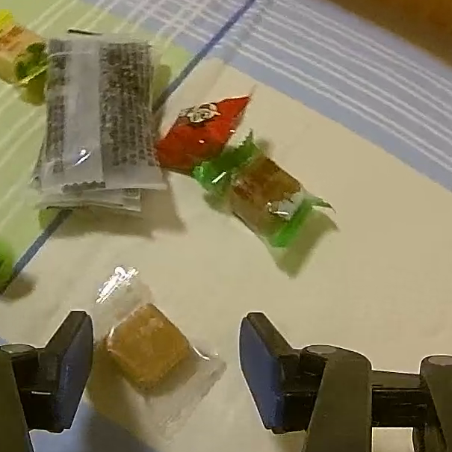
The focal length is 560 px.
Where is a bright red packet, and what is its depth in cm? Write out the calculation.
Pixel: (202, 131)
Edges: (173, 169), (224, 99)
Span in pixels = √((224 - 173)² + (169 - 99)²) = 87 px
True span ≈ 3.1 cm
Distance from the camera = focal length × true span / span in pixels = 560 × 3.1 / 87 = 20.0 cm
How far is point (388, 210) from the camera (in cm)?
20.4
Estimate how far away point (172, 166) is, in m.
0.204
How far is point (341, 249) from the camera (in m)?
0.194
